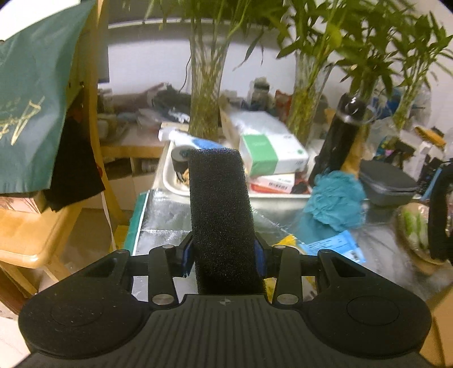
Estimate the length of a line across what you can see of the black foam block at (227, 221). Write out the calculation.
Actual size ≈ 3.8 cm
Endpoints: (191, 225), (253, 219)
Apparent size = sqrt((253 - 191)^2 + (225 - 219)^2) = 62 px
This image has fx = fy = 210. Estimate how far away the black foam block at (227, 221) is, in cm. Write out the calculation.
Depth = focal length * actual size / apparent size = 210 * 3.8 / 62 = 12.9 cm
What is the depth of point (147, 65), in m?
0.824
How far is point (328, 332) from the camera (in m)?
0.042
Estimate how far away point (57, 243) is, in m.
0.316
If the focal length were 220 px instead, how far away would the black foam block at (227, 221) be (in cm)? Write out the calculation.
Depth = focal length * actual size / apparent size = 220 * 3.8 / 62 = 13.5 cm
